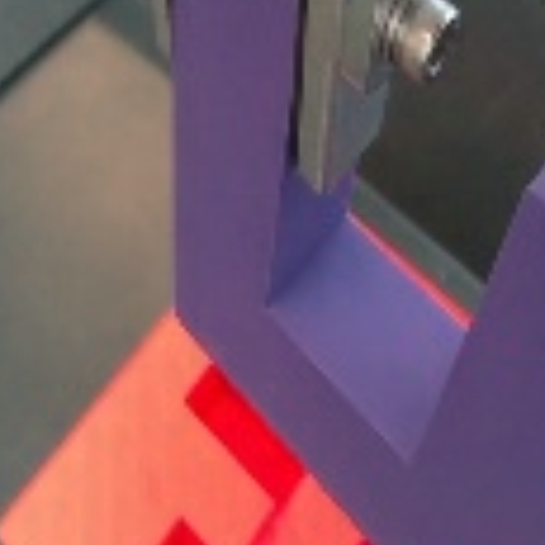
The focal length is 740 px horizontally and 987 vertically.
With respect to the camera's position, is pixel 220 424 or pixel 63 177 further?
pixel 63 177

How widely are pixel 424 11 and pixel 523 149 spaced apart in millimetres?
354

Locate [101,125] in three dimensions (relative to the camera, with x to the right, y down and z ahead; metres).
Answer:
(-0.123, -0.079, 0.522)

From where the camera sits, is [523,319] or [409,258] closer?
[523,319]

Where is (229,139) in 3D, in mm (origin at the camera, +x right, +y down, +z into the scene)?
(-9, -20, 147)

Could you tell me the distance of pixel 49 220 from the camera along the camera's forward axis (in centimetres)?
48.5

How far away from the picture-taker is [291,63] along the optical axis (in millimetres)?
124

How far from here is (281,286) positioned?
0.169m

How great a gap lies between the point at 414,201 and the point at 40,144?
0.260m

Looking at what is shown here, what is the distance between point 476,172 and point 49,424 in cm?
28.2

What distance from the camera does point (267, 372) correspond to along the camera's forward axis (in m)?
0.180

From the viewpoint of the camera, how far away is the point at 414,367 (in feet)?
0.549

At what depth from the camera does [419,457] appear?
6.10 inches

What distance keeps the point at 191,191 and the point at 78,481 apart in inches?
8.94

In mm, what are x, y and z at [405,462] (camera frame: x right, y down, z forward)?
(28, 30, 160)

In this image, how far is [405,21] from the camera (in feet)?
0.363

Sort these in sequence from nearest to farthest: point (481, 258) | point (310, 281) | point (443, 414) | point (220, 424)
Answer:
point (443, 414) → point (310, 281) → point (220, 424) → point (481, 258)

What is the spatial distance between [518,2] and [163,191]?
240 mm

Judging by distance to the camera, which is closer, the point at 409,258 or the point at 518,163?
the point at 518,163

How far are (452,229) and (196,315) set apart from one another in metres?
0.327

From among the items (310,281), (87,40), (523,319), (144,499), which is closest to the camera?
(523,319)

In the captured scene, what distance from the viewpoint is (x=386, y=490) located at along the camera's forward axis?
0.169 metres

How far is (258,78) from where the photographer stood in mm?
132
